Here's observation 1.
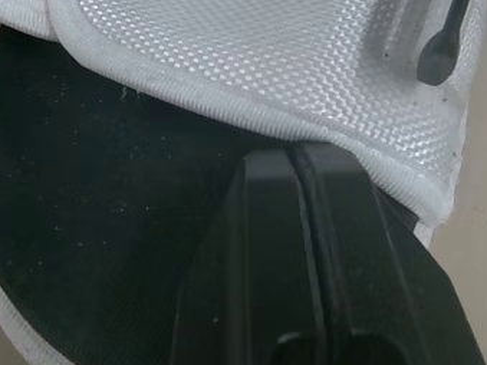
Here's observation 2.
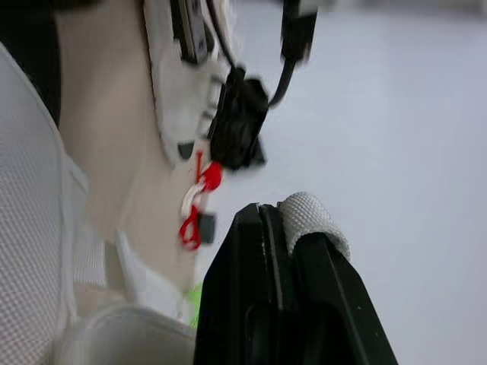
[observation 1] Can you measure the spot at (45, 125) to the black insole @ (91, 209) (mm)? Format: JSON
{"value_mm": 20}
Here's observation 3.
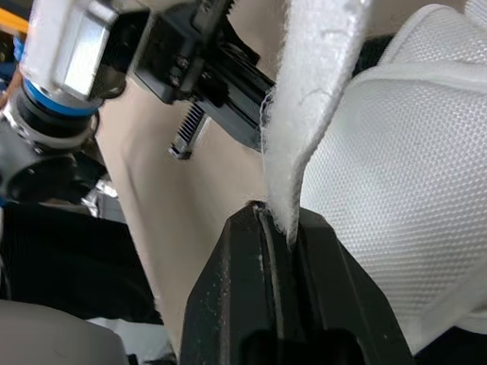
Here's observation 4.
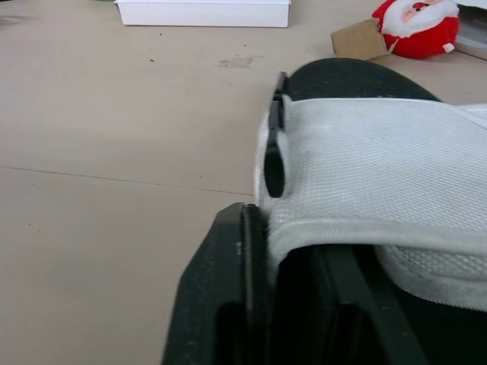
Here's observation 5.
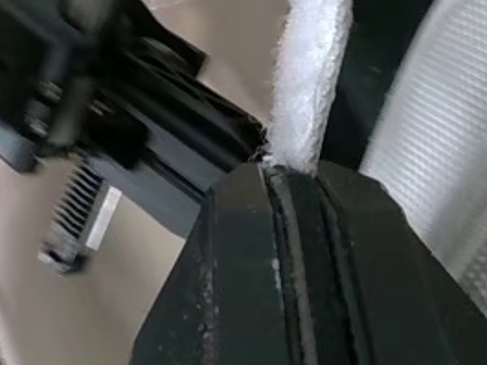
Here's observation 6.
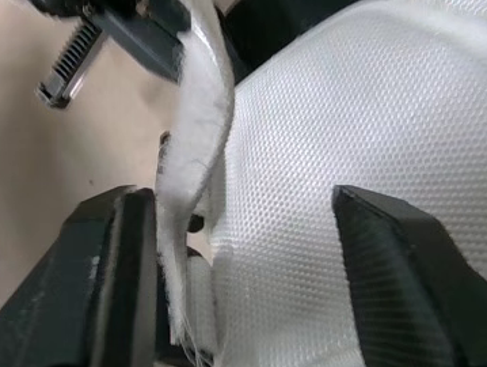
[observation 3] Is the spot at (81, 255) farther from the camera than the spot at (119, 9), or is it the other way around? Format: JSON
{"value": "spot at (81, 255)"}
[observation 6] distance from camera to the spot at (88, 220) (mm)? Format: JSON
{"value_mm": 76}
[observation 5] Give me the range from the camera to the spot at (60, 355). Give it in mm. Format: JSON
{"value_mm": 303}
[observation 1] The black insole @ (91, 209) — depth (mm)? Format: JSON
{"value_mm": 100}
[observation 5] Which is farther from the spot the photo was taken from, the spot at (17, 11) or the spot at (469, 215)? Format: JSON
{"value": "spot at (17, 11)"}
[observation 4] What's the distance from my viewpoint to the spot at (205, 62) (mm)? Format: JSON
{"value_mm": 236}
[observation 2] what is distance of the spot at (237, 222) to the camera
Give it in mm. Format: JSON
{"value_mm": 74}
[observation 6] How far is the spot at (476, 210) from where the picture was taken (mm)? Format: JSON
{"value_mm": 109}
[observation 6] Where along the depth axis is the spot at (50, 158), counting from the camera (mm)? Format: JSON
{"value_mm": 262}
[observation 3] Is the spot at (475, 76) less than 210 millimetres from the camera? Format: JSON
{"value": true}
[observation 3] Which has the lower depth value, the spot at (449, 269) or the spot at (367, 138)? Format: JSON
{"value": "spot at (449, 269)"}
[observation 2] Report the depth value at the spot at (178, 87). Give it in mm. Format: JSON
{"value_mm": 288}
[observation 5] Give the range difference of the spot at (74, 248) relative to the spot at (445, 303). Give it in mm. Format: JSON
{"value_mm": 161}
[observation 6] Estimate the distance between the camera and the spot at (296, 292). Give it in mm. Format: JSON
{"value_mm": 119}
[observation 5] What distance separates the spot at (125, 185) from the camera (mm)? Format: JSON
{"value_mm": 181}
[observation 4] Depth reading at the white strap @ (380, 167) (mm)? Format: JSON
{"value_mm": 87}
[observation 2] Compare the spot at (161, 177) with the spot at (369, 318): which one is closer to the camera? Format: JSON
{"value": "spot at (369, 318)"}
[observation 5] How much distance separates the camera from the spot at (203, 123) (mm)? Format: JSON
{"value_mm": 172}
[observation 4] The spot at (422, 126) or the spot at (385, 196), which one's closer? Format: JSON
{"value": "spot at (385, 196)"}
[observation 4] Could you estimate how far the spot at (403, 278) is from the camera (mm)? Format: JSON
{"value_mm": 72}
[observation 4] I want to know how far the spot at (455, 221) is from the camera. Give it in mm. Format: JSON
{"value_mm": 71}
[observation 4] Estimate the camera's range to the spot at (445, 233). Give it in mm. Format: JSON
{"value_mm": 69}
